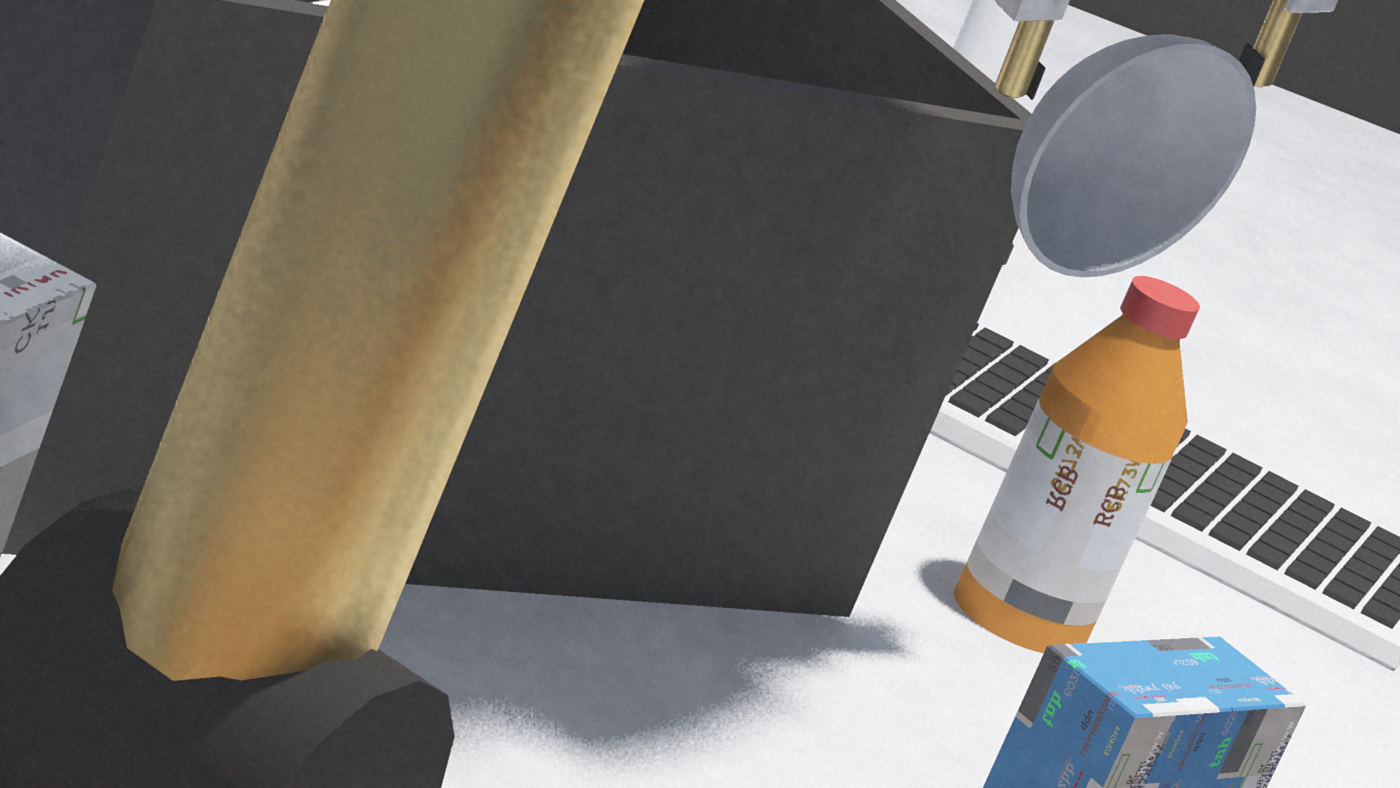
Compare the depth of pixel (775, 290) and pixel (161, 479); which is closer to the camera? pixel (161, 479)
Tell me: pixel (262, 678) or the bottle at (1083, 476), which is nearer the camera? pixel (262, 678)
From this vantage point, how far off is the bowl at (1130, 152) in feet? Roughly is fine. 6
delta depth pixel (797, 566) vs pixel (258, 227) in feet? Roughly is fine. 2
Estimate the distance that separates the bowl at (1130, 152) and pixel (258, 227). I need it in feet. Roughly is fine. 2
